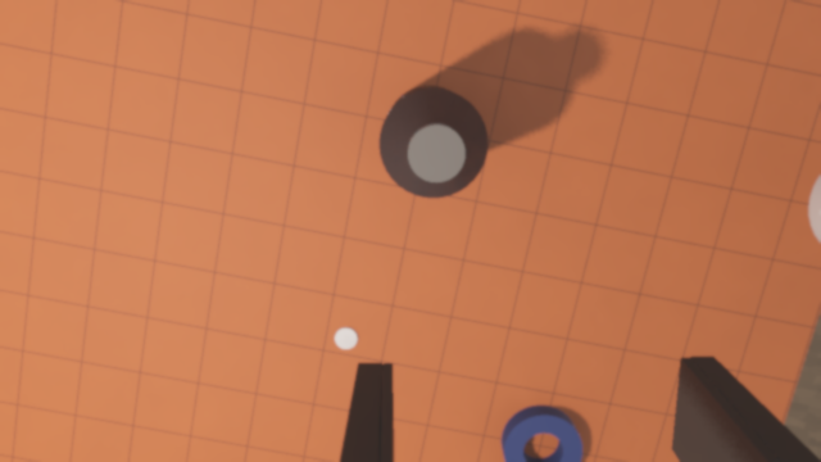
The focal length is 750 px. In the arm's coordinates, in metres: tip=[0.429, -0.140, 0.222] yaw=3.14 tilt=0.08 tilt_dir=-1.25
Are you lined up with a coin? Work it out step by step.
Coin: pixel (345, 338)
Spot straight below the gripper: (455, 191)
Offset right in the picture: about -0.080 m
Offset up in the picture: about -0.137 m
Picture right, in the arm's axes = (cos(yaw), sin(yaw)) = (cos(3.14), sin(3.14)) = (-1.000, 0.002)
Picture up, in the arm's axes = (-sin(yaw), cos(yaw)) = (-0.002, -1.000)
Move = offset right * picture right + offset up * picture up = -0.080 * (-1.000, 0.002) + (-0.137) * (-0.002, -1.000) = (0.080, 0.137) m
Goal = tip + move = (0.429, -0.140) + (0.080, 0.137) = (0.509, -0.003) m
Length of the move = sqrt(0.080^2 + 0.137^2) = 0.159 m
Lined up (within 0.02 m)? 0.159 >= 0.02, so no
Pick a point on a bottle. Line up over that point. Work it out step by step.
Bottle: pixel (432, 143)
Spot straight below the gripper: (455, 191)
Offset right in the picture: about -0.015 m
Offset up in the picture: about 0.033 m
Picture right, in the arm's axes = (cos(yaw), sin(yaw)) = (cos(3.14), sin(3.14)) = (-1.000, 0.002)
Picture up, in the arm's axes = (-sin(yaw), cos(yaw)) = (-0.002, -1.000)
Move = offset right * picture right + offset up * picture up = -0.015 * (-1.000, 0.002) + 0.033 * (-0.002, -1.000) = (0.015, -0.033) m
Goal = tip + move = (0.429, -0.140) + (0.015, -0.033) = (0.444, -0.173) m
Length of the move = sqrt(0.015^2 + (-0.033)^2) = 0.036 m
Lined up to begin with (within 0.02 m)? 0.036 >= 0.02, so no
